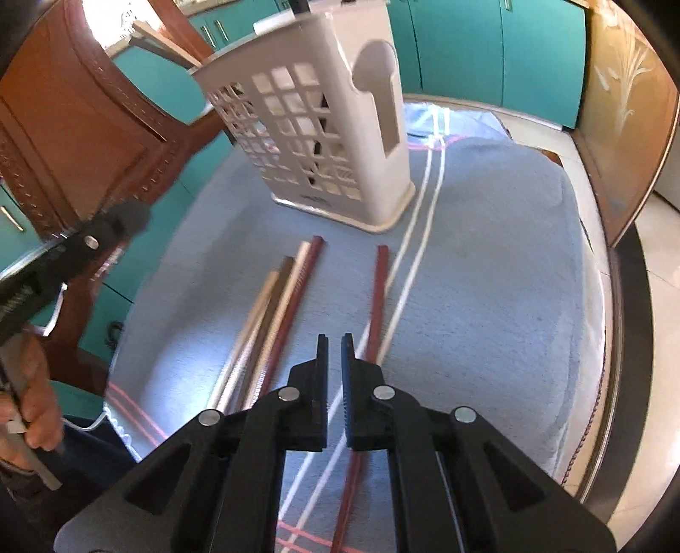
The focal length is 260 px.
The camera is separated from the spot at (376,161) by 0.157 metres.
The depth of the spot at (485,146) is 0.196 metres.
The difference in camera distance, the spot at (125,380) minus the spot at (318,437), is 0.121 metres.
